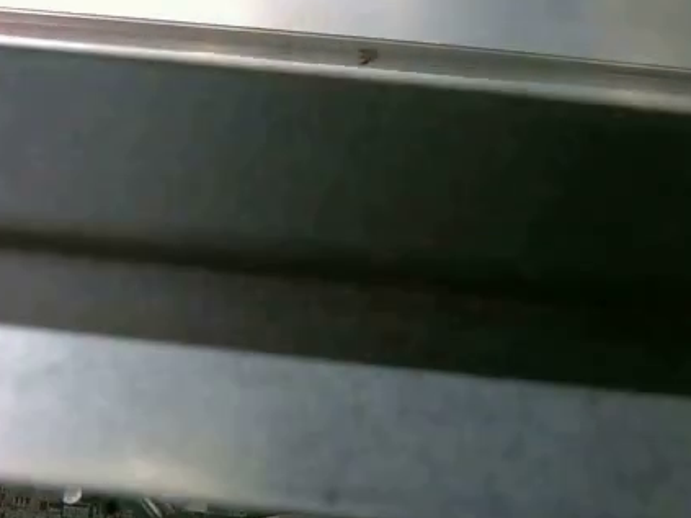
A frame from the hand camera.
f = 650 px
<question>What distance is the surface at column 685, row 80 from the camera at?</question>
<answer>20.6 centimetres</answer>
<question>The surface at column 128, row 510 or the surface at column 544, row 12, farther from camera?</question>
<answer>the surface at column 544, row 12</answer>
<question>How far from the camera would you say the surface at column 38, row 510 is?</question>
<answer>17.7 centimetres</answer>
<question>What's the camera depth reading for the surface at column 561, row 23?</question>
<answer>21.0 centimetres</answer>
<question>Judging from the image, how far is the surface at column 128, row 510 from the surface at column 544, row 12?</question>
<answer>19.8 centimetres</answer>
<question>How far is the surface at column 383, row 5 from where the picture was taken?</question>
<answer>21.3 centimetres</answer>
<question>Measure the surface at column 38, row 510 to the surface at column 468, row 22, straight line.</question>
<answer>19.5 centimetres</answer>
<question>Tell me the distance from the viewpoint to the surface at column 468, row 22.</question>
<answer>21.1 centimetres</answer>
